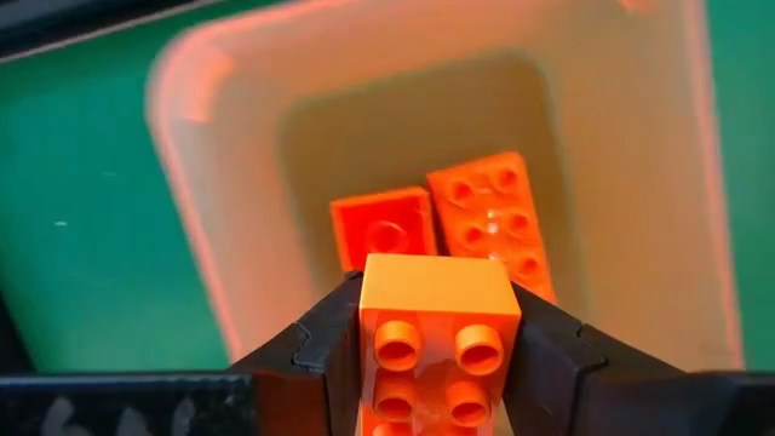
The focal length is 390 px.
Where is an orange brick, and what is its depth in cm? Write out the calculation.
Location: (440, 308)
Endpoints: (361, 345), (514, 345)
Span in the image = 514 − 361 = 153 px
Actual span ≈ 3.1 cm
Distance = focal length × actual span / span in the image = 390 × 3.1 / 153 = 7.9 cm
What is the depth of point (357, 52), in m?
0.148
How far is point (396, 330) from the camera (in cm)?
7.3
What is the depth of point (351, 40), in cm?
14.6
